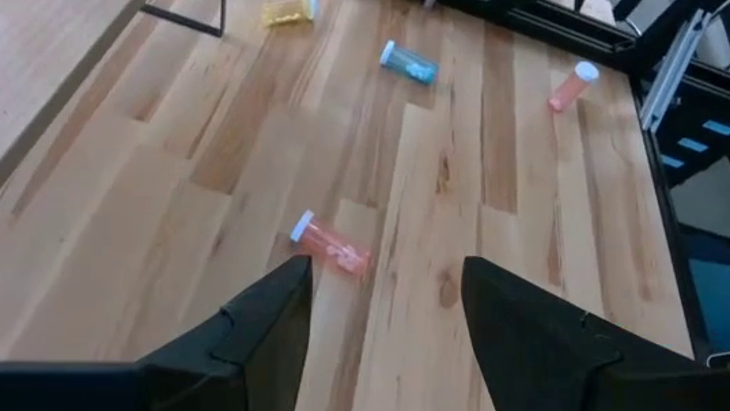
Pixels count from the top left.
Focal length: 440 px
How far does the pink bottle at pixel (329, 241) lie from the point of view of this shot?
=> 35.9cm
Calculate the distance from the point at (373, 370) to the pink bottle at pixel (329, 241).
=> 10.4cm
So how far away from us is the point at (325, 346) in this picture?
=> 32.1cm
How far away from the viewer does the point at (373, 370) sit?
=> 32.2cm
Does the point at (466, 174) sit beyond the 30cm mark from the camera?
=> Yes
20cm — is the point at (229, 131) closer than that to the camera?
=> No
